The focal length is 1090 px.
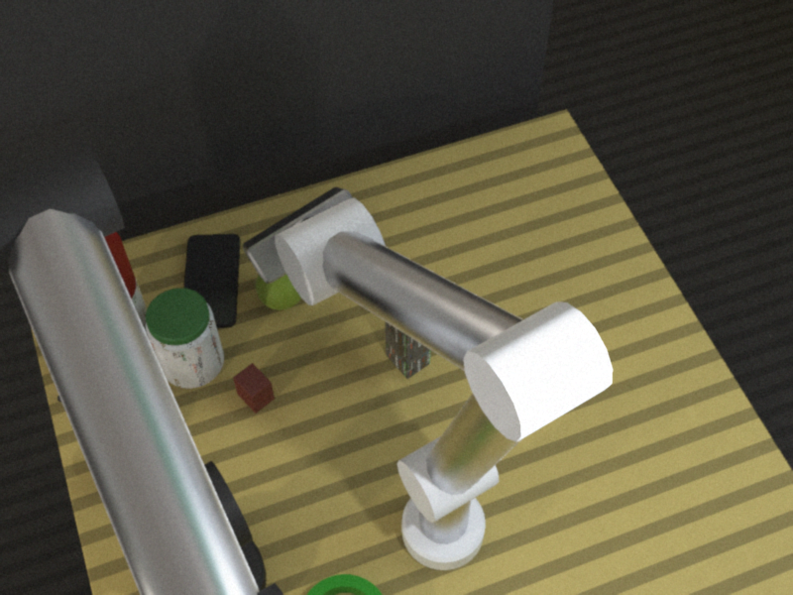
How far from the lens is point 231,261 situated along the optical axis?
1558 mm

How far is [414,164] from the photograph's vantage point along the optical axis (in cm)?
166.4

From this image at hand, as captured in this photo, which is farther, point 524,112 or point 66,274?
point 524,112

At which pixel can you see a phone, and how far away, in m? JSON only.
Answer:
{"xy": [215, 274], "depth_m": 1.546}

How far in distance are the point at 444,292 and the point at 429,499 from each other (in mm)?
332

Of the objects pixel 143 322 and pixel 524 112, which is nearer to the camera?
pixel 143 322

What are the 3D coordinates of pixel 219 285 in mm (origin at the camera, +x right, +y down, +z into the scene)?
(-249, -17, 1536)

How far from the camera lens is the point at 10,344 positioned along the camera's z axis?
88.08 inches

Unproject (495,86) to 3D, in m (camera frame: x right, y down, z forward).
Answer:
(0.162, -0.345, 1.786)

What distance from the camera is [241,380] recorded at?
1.408 meters

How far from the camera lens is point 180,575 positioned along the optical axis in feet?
2.339

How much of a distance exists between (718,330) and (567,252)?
0.802m

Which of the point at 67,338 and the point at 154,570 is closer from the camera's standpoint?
the point at 154,570

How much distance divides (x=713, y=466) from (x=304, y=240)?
67.0 cm

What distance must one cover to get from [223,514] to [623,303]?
35.21 inches

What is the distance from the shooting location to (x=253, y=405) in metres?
1.415

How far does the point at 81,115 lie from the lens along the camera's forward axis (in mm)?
1512

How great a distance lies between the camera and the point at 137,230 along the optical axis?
174.9 cm
